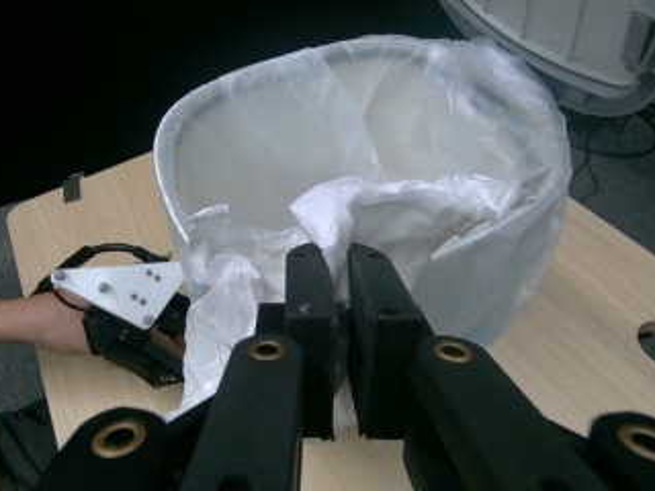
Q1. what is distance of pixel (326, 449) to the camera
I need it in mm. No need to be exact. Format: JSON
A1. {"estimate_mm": 370}

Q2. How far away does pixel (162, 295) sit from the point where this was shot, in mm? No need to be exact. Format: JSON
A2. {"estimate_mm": 306}

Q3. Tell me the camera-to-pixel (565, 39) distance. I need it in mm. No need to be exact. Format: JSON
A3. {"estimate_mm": 231}

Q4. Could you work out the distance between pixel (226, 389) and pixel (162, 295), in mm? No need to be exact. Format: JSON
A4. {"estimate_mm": 266}

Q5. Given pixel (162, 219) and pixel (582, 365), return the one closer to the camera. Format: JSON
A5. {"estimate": "pixel (582, 365)"}

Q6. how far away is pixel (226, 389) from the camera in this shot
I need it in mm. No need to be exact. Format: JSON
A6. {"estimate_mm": 61}

